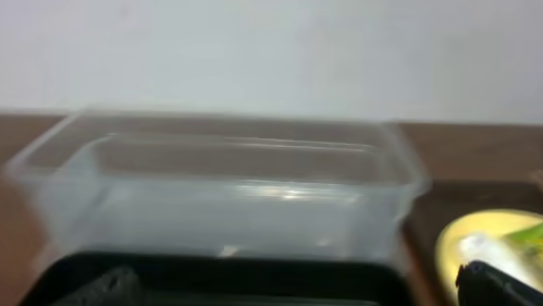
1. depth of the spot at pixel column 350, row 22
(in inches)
21.4 inches
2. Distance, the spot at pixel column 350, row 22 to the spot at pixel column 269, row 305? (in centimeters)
43.4 centimeters
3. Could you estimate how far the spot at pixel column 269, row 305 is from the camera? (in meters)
0.283 meters
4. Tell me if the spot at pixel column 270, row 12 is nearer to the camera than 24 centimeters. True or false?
false
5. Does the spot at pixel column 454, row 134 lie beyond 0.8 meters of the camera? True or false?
false
